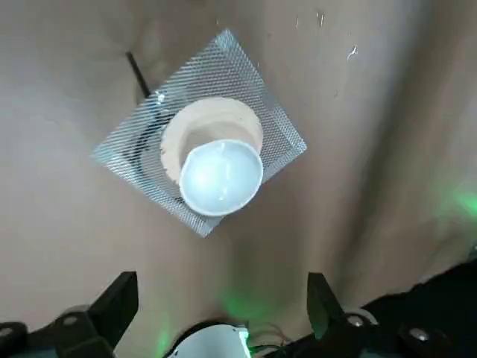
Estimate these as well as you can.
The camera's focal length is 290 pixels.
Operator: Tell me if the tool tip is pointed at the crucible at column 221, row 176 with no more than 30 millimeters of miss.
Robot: Nope
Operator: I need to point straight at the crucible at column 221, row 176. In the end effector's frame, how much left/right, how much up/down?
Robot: 6 millimeters to the left; 48 millimeters up
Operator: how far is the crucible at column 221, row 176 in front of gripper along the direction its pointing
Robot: 63 millimeters
